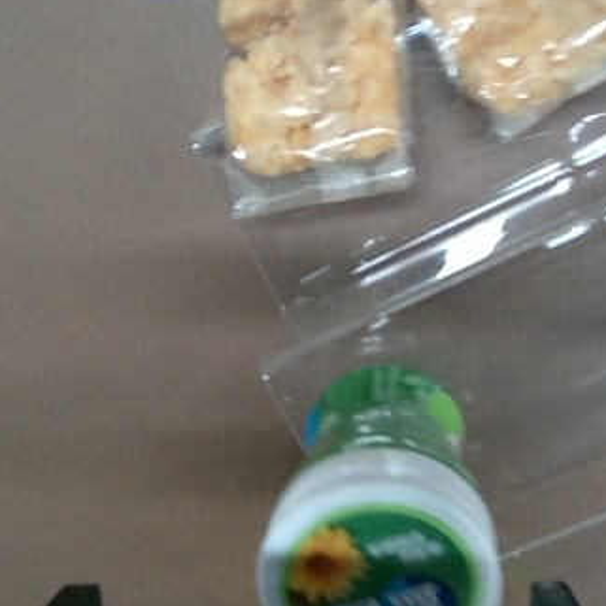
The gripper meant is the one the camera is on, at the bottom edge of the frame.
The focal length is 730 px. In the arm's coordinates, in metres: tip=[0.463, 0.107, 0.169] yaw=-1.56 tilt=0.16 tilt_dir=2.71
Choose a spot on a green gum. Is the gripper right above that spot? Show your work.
Green gum: pixel (378, 552)
Going straight down, the gripper lands at: (327, 571)
Gap right in the picture ≈ 0.011 m
Gap up in the picture ≈ 0.005 m
Picture right, in the arm's axes = (cos(yaw), sin(yaw)) = (cos(-1.56), sin(-1.56)) = (0.011, -1.000)
Picture up, in the arm's axes = (-sin(yaw), cos(yaw)) = (1.000, 0.011)
Move = gap right × picture right + gap up × picture up = 0.011 × (0.011, -1.000) + 0.005 × (1.000, 0.011) = (0.005, -0.011) m
Goal = tip + move = (0.463, 0.107) + (0.005, -0.011) = (0.468, 0.096) m
Distance to move = √(0.005² + (-0.011)²) = 0.012 m
Lined up (within 0.02 m)? 0.012 < 0.02, so yes
